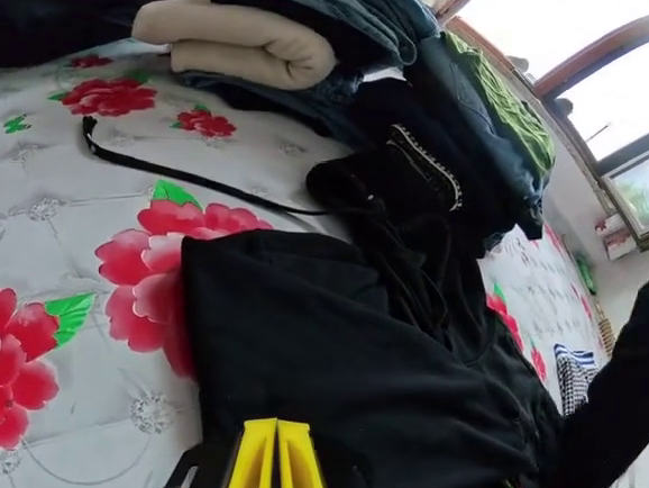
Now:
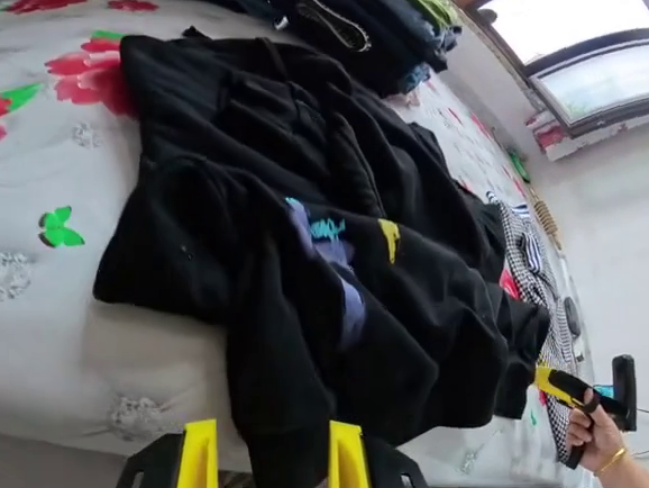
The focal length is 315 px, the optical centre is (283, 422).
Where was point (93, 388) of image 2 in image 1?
out of view
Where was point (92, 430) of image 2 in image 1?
out of view
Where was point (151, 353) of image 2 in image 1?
out of view
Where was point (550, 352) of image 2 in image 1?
out of view
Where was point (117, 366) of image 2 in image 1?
out of view
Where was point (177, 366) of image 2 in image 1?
out of view
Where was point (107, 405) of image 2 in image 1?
out of view
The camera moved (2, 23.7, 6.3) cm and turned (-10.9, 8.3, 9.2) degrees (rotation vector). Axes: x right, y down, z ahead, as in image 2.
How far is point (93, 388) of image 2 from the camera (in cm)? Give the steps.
Same point in image 1: out of view, so can't triangulate
Depth ≈ 19.6 cm
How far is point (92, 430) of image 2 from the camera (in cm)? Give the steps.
Same point in image 1: out of view, so can't triangulate
Depth ≈ 20.6 cm
